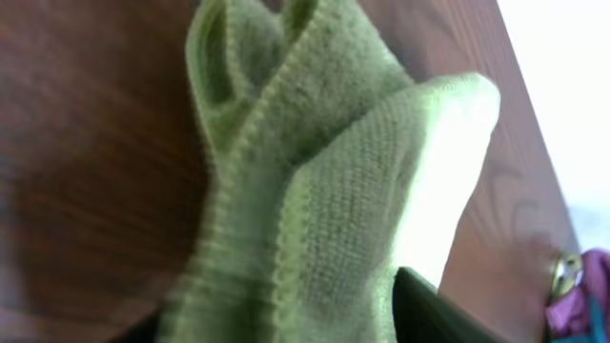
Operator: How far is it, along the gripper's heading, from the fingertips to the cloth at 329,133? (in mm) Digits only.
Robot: 33
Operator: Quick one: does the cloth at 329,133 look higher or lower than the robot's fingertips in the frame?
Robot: higher
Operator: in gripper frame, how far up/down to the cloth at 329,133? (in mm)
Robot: 36 up
